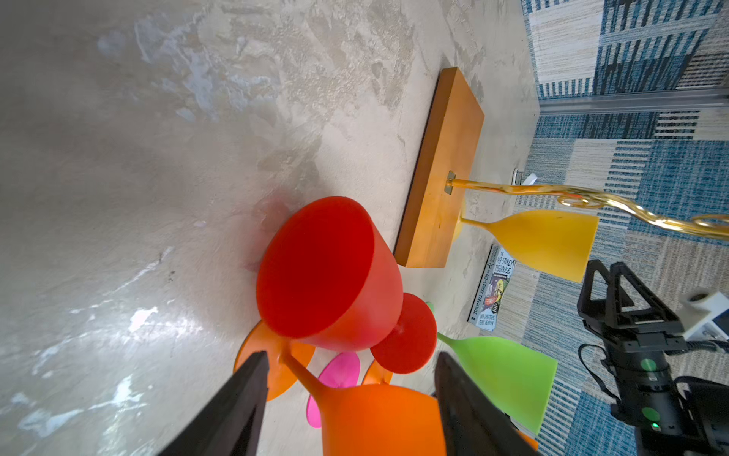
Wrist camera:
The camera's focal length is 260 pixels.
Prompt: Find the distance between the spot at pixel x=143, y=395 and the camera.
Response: 139 millimetres

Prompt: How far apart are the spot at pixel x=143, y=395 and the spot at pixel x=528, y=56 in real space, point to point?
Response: 761 millimetres

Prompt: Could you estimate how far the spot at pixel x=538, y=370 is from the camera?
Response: 290 millimetres

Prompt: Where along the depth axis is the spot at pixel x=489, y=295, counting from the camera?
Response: 656 millimetres

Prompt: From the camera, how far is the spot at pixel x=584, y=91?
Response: 679 millimetres

